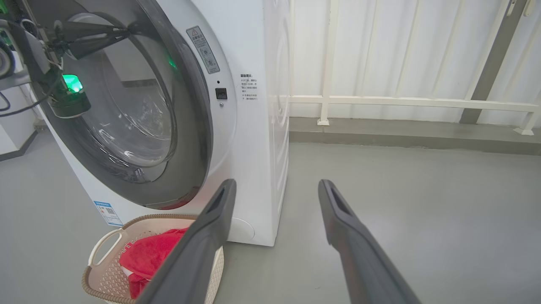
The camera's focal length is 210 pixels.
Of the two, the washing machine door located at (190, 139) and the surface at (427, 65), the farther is the surface at (427, 65).
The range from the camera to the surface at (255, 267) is 55 centimeters.
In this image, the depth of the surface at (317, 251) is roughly 59 centimeters.
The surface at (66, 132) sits 47 centimeters from the camera.
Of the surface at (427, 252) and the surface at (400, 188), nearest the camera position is the surface at (427, 252).
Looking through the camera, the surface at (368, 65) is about 108 centimeters away.
